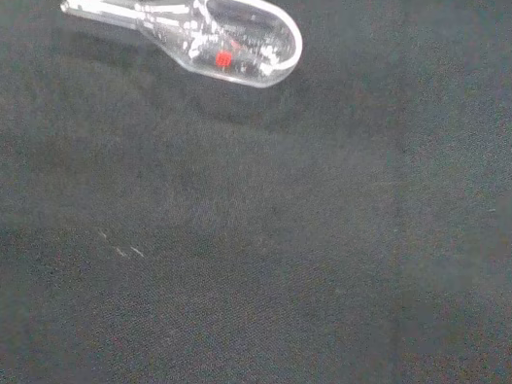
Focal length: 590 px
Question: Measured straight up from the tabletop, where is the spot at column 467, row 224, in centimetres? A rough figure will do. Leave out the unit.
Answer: 0

